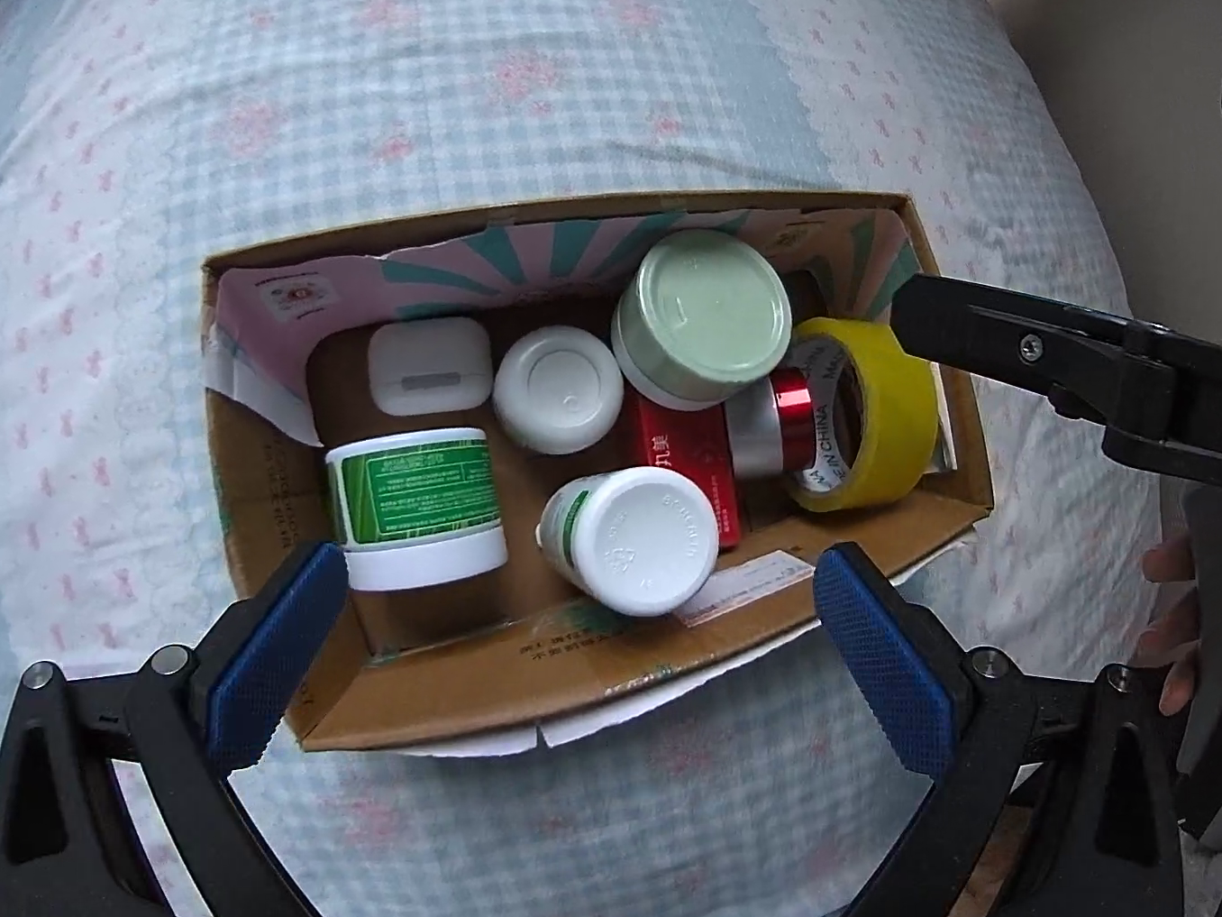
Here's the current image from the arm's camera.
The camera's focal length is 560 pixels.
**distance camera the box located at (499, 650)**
~8.1 inches

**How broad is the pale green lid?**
~2.6 inches

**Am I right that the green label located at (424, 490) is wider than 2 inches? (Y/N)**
N

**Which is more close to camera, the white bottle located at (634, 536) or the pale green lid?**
the white bottle

